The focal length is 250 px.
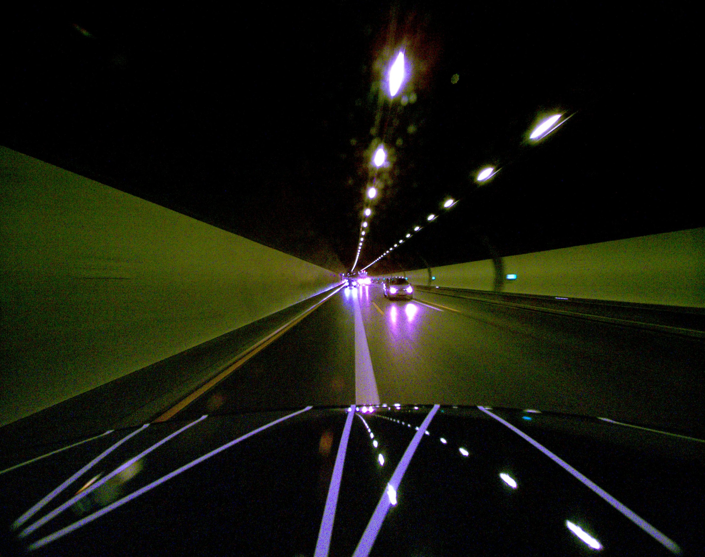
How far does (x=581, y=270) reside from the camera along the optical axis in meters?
14.0

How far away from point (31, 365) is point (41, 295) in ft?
2.79

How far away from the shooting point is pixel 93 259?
12.4 ft

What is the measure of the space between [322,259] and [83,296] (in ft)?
77.7

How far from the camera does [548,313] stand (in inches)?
373

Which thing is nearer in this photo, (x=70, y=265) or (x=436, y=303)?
(x=70, y=265)

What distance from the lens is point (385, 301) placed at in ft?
54.2

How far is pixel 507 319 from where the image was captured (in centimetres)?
878

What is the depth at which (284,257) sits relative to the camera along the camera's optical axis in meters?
13.5

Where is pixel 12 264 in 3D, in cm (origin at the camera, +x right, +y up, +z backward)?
(-398, 19, -288)

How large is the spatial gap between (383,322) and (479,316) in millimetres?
3640

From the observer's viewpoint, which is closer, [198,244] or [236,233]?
[198,244]

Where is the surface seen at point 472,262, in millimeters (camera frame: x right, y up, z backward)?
(12737, 1974, -26643)

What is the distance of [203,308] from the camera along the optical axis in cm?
635

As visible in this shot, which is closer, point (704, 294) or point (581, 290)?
point (704, 294)

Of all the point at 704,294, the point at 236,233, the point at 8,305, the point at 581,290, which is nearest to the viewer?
the point at 8,305

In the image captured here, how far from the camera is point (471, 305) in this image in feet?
42.0

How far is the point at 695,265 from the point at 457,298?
966 centimetres

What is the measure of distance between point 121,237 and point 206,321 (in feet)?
9.14

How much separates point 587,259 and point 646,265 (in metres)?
2.79

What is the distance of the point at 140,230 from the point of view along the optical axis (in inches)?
177

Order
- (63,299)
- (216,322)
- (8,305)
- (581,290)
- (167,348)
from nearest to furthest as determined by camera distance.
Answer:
(8,305) < (63,299) < (167,348) < (216,322) < (581,290)

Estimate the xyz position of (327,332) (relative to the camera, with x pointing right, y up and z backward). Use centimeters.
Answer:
(-85, -162, -791)
